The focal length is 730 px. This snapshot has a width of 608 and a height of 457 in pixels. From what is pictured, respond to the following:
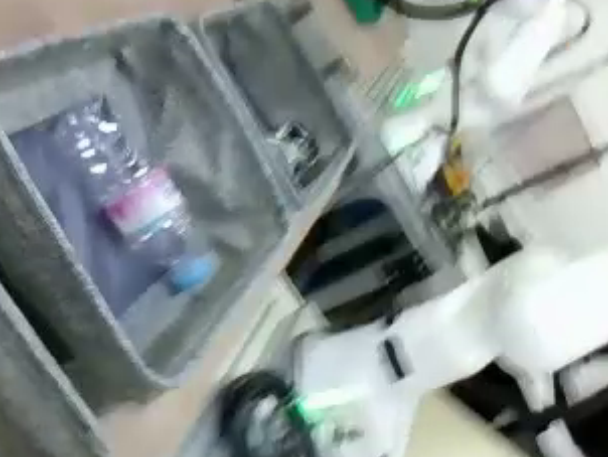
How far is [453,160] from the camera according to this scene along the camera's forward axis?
2.34 meters

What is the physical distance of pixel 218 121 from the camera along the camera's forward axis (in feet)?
2.05

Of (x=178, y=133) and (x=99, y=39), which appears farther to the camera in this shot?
(x=178, y=133)

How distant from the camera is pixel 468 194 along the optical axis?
7.587 ft

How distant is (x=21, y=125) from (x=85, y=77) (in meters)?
0.09

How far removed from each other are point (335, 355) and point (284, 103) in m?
0.34

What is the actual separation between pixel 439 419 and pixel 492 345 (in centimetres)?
35.6

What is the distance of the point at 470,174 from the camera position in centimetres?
242.3

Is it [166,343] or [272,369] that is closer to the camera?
[166,343]

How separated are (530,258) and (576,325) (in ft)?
0.36

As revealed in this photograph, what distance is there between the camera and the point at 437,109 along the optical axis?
2.18m

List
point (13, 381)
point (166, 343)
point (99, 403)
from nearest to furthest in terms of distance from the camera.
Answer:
point (13, 381)
point (99, 403)
point (166, 343)

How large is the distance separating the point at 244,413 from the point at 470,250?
1365 mm

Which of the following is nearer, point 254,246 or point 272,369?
point 254,246

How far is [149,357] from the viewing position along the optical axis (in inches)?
19.64

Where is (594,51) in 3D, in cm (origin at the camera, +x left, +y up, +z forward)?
(-118.8, 72.3, 275.3)

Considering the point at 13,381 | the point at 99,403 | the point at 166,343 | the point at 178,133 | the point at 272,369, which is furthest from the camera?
the point at 272,369

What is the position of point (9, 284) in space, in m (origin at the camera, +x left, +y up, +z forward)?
(0.173, -0.032, 0.404)

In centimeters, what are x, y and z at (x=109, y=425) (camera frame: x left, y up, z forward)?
(13.3, -13.6, 47.9)

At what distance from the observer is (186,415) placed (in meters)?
0.56

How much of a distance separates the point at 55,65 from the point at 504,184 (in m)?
2.34

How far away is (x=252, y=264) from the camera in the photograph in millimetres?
581

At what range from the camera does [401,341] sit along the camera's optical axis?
2.997 ft
